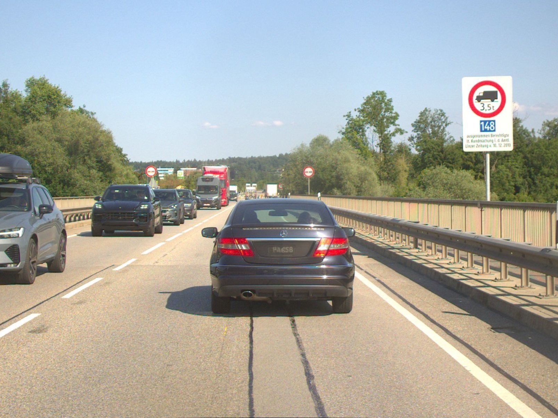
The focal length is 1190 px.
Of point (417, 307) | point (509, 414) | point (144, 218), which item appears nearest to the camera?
point (509, 414)

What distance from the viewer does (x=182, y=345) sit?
1180cm

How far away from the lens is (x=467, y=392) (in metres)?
9.12

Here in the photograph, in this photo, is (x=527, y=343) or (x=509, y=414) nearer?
(x=509, y=414)

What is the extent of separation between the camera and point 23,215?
1929cm

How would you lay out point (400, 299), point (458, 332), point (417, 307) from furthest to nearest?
point (400, 299) → point (417, 307) → point (458, 332)

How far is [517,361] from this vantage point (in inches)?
426

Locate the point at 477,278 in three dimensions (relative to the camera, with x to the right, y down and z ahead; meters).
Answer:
(3.04, 1.07, 18.34)

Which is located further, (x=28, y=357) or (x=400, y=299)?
(x=400, y=299)

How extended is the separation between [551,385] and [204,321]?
18.0 ft

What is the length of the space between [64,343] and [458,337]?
4.06 meters

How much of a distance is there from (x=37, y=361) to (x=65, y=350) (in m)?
0.77

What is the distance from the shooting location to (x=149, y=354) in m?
11.2

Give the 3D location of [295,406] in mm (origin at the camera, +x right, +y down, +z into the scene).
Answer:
(117, 1404, 8533)

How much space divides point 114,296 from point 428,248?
10.8m

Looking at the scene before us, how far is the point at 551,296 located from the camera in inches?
600

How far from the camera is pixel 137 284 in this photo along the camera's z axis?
19.4 metres

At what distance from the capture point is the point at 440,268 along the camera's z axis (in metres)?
21.3

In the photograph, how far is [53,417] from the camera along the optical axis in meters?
8.04

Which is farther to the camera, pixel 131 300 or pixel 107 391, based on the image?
pixel 131 300

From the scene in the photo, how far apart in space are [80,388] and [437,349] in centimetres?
384

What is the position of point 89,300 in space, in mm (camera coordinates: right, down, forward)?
(-2630, 1256, 16547)

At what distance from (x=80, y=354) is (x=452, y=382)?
352 cm
